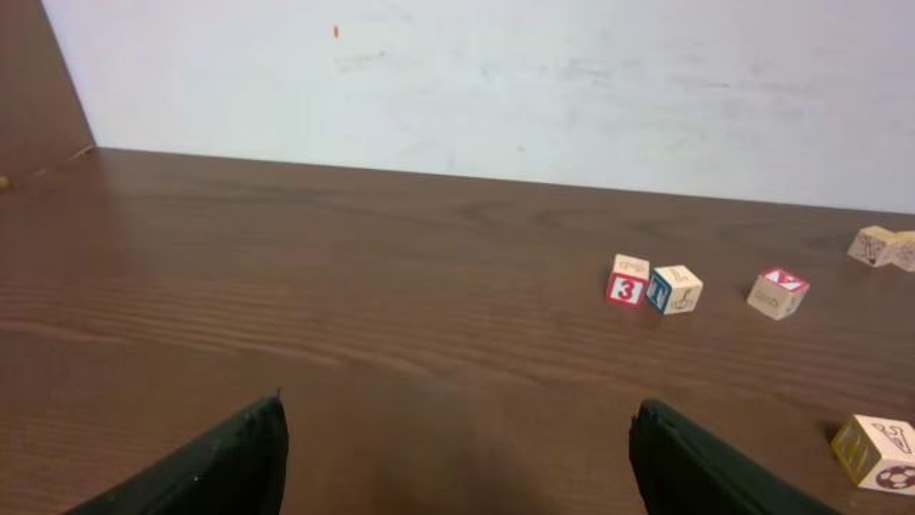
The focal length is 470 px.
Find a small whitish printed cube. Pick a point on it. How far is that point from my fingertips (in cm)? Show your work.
Where the fingertips would meet: pixel (456, 423), depth ~ 9.5 cm
Small whitish printed cube: pixel (675, 285), depth ~ 37.2 cm
Forward = object depth - fingertip depth = 37.2 - 9.5 = 27.7 cm
Right of the fingertips ~ 17.3 cm
Down from the fingertips ~ -1.2 cm
Total distance = sqrt(forward**2 + right**2 + down**2) = sqrt(27.7**2 + 17.3**2 + (-1.2)**2) = 32.7 cm
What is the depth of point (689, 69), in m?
0.515
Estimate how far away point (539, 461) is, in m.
0.270
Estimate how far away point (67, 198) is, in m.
0.511
